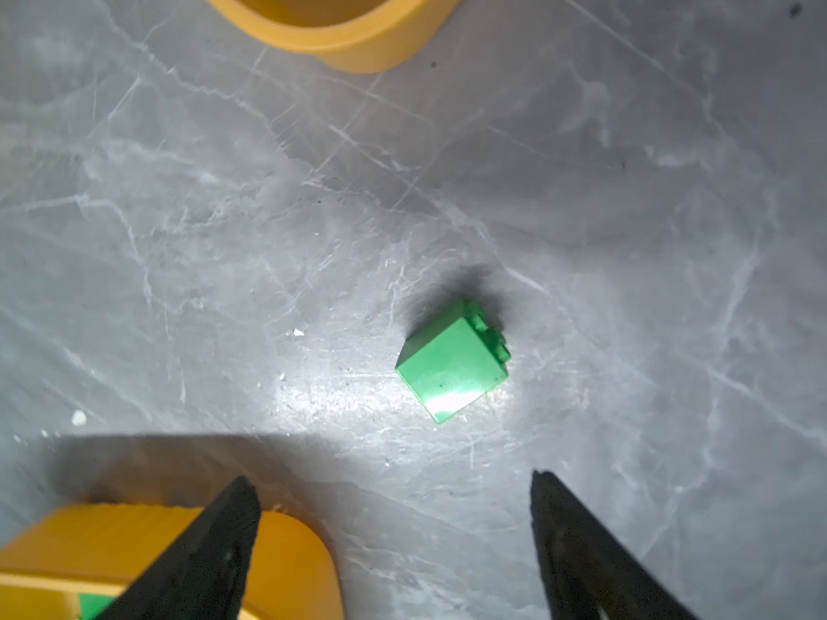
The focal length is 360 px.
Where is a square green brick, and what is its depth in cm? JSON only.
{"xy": [453, 358], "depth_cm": 15.5}
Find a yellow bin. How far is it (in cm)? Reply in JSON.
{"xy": [363, 20], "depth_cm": 10.2}
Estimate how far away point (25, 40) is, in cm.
19.8
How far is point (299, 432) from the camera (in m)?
0.215
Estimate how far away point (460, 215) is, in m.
0.174
